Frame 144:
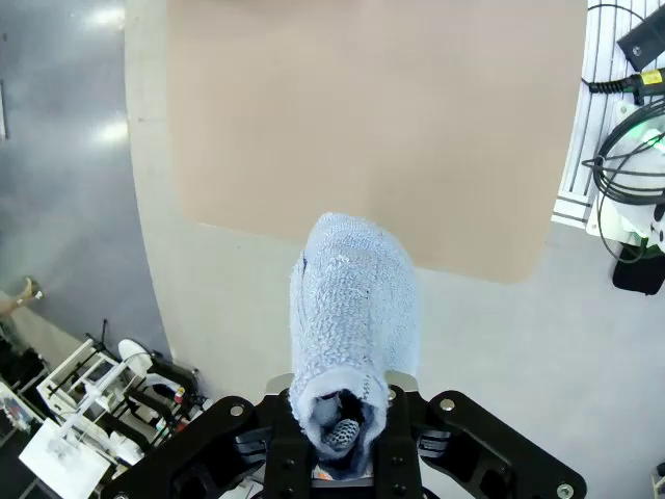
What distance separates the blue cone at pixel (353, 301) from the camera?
~12.9 centimeters
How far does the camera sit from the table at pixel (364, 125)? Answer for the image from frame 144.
~47.3 centimeters
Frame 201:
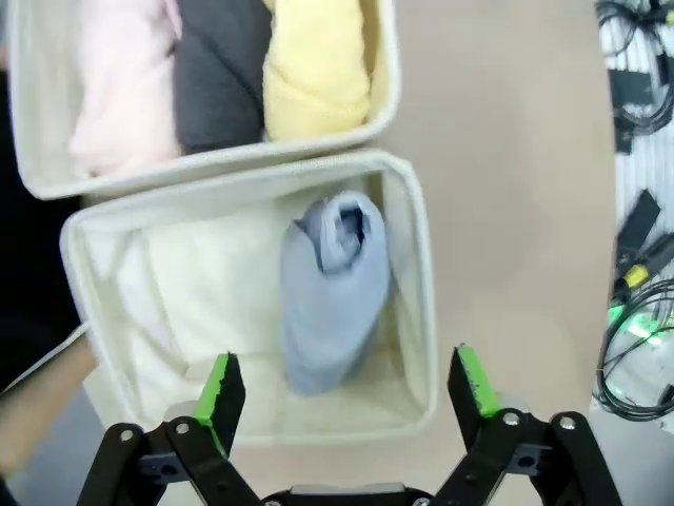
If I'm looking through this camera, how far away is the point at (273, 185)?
~25.1 centimeters
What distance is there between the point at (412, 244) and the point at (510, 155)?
~18.8 centimeters
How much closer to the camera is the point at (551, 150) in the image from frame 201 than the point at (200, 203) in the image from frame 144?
26.2 centimeters
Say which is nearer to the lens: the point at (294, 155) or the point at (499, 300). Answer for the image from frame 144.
the point at (294, 155)
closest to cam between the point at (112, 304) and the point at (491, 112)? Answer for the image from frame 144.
the point at (491, 112)
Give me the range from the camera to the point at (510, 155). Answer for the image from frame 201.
~35.4 centimeters
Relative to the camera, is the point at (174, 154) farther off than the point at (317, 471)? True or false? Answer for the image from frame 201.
false
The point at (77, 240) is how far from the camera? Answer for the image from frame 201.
~26.6 centimeters
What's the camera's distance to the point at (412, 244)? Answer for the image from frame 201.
~25.4 centimeters
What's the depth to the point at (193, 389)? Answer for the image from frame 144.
~236.6 centimeters
